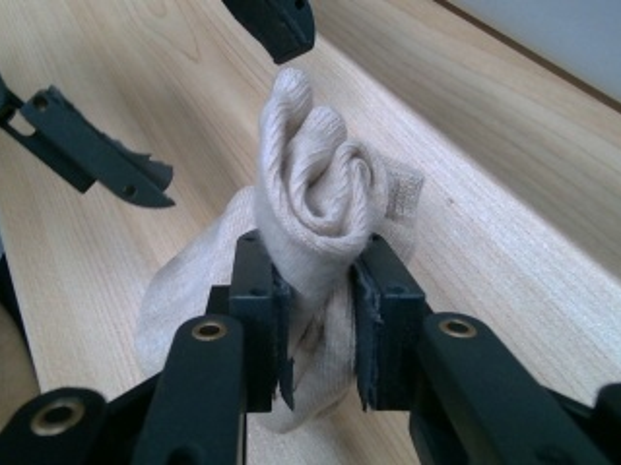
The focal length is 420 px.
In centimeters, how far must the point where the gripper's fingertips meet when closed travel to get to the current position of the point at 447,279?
5.1

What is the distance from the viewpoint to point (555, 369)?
0.121 meters

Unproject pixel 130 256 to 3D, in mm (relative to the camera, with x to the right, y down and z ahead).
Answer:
(-72, 10, 163)

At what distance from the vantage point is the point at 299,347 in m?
0.087

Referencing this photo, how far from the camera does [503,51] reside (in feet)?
0.554

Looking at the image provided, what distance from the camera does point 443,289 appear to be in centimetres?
13.5

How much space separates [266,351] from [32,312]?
0.465 feet

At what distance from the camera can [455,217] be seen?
14.5 centimetres

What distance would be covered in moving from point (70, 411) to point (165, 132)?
15.8 cm

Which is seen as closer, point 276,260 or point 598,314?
point 276,260

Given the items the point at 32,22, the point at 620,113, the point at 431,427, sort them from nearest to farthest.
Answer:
the point at 431,427, the point at 620,113, the point at 32,22

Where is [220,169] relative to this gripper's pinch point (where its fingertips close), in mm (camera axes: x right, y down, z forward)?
(-36, -33, 60)

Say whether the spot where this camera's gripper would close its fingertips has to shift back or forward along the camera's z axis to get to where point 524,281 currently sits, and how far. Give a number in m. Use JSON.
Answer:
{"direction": "forward", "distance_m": 0.019}

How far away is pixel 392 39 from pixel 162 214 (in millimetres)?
123

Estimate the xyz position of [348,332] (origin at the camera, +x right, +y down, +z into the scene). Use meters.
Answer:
(0.007, 0.020, 0.084)

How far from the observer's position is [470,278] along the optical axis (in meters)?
0.135

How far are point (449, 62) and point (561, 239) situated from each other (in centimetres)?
8.1

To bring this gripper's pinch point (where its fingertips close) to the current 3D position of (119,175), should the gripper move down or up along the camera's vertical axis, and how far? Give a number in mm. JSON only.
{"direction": "up", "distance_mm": 20}

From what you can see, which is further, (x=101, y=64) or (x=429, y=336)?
(x=101, y=64)

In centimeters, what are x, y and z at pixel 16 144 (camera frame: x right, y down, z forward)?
(-15.5, -4.7, 20.7)

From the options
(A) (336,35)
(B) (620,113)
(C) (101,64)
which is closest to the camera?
(B) (620,113)

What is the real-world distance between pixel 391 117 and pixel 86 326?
14.3 centimetres

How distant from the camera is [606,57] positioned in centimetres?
13.7

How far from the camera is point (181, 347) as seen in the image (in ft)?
0.192

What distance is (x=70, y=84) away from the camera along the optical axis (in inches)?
8.63

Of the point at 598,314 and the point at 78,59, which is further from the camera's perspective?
the point at 78,59
